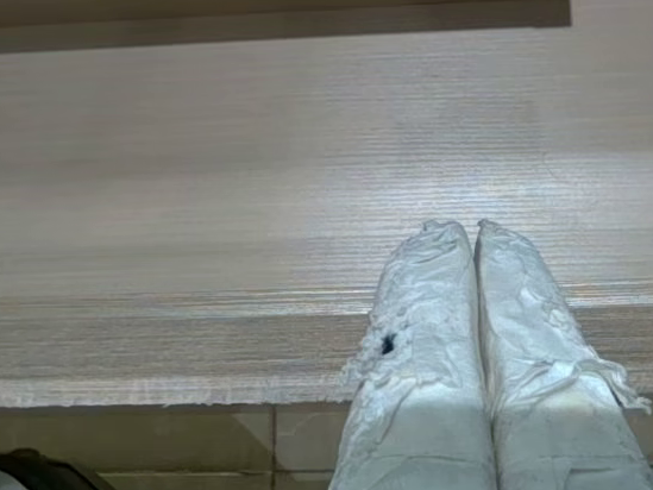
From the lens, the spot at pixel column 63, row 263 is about 35 cm away.
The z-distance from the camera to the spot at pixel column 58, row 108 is 37 cm.
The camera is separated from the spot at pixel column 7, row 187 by 36 cm.
